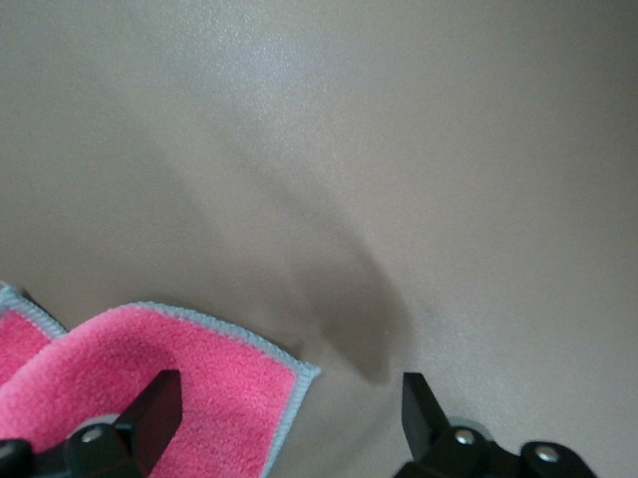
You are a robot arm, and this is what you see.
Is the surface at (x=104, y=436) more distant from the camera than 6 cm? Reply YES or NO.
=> YES
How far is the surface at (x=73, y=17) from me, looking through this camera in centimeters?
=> 14.5 cm
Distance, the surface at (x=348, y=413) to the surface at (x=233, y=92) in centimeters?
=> 14.1 cm
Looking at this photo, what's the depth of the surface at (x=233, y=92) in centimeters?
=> 15.0 cm
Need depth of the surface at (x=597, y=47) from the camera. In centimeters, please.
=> 15.7 cm
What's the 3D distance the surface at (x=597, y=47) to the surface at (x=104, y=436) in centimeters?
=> 22.4 cm
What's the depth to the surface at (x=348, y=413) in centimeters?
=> 16.4 cm
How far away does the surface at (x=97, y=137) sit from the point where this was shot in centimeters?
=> 14.9 cm
